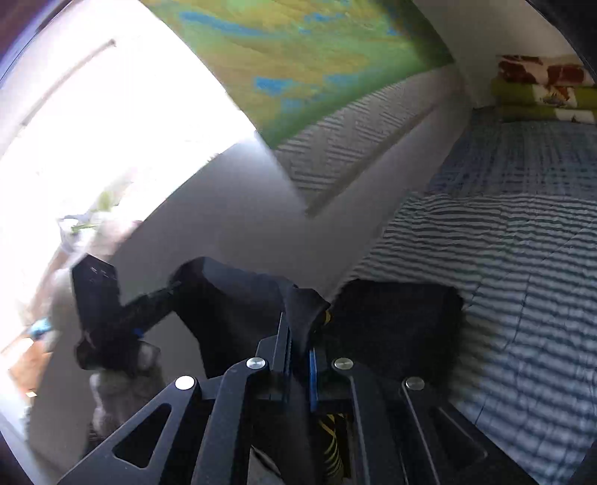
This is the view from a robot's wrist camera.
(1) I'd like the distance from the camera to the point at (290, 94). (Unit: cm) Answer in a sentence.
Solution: As far as I can tell, the point at (290, 94) is 40.7 cm from the camera.
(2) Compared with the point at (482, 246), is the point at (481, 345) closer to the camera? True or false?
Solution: True.
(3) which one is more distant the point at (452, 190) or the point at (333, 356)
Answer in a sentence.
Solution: Ranking the point at (452, 190) and the point at (333, 356) by depth, the farther comes out as the point at (452, 190).
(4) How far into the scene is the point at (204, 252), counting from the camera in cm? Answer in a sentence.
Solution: As far as I can tell, the point at (204, 252) is 40.5 cm from the camera.
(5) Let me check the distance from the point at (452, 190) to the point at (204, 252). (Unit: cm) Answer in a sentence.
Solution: Measured point to point, the point at (452, 190) and the point at (204, 252) are 65.5 cm apart.
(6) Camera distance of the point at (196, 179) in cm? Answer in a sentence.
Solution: The z-distance from the camera to the point at (196, 179) is 37.7 cm.
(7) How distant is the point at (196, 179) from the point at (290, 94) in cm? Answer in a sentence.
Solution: The real-world distance between the point at (290, 94) and the point at (196, 179) is approximately 26.9 cm.
